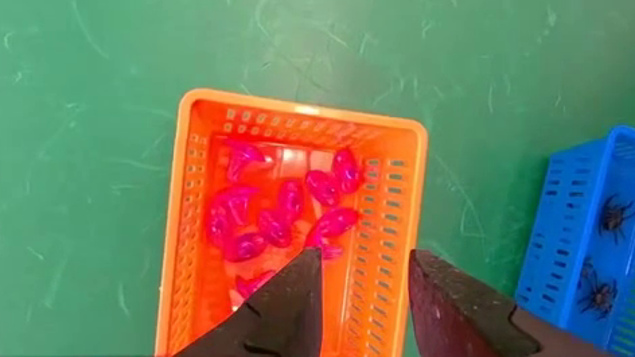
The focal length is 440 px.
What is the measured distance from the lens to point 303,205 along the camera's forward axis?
0.249 metres

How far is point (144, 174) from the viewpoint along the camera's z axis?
23.3cm

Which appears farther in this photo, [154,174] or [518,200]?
[518,200]

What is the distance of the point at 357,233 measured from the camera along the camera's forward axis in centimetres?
25.3

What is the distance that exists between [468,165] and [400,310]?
115mm

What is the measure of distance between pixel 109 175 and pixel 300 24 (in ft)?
0.432

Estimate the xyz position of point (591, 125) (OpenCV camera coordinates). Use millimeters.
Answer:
(190, -36, 297)

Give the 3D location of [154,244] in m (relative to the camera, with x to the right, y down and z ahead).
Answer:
(-0.088, 0.036, 0.235)

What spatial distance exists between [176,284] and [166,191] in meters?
0.063

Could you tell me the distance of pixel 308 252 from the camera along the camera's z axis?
103mm

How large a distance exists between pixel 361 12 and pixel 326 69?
0.040 metres

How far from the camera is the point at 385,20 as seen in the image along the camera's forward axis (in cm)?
25.9

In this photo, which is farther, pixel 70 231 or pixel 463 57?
pixel 463 57

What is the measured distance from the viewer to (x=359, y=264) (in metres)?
0.247

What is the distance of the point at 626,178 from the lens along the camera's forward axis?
0.295m

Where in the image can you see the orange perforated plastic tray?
(297, 241)

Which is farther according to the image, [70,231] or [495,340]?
[70,231]

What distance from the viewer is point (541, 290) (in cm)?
25.5
